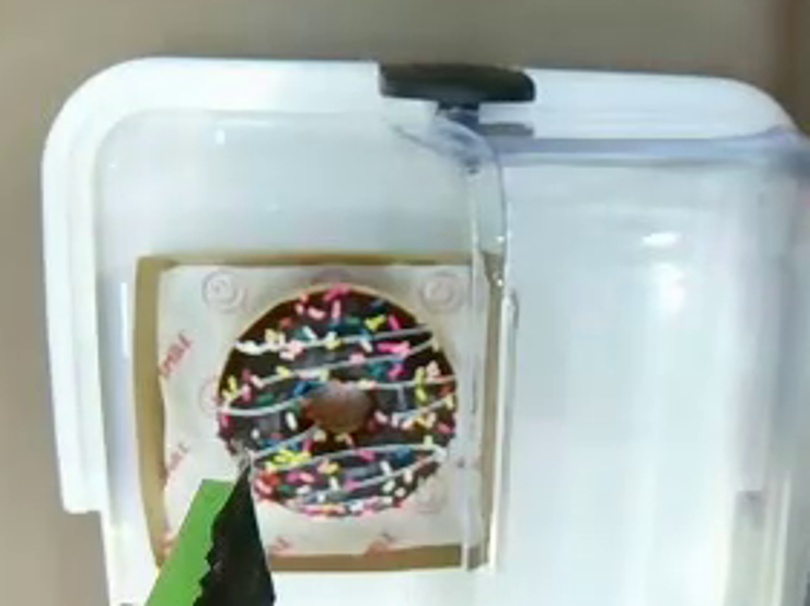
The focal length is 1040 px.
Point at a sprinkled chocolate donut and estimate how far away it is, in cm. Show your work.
Pixel: (335, 391)
Edges: (220, 401), (454, 401)
Span in the image = 454 - 220 = 234 px
Real span: about 9.0 cm
Depth = focal length * real span / span in the image = 1040 * 9.0 / 234 = 40.0 cm
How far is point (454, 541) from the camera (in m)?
0.42
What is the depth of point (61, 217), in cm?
36.4
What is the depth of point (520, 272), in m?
0.42
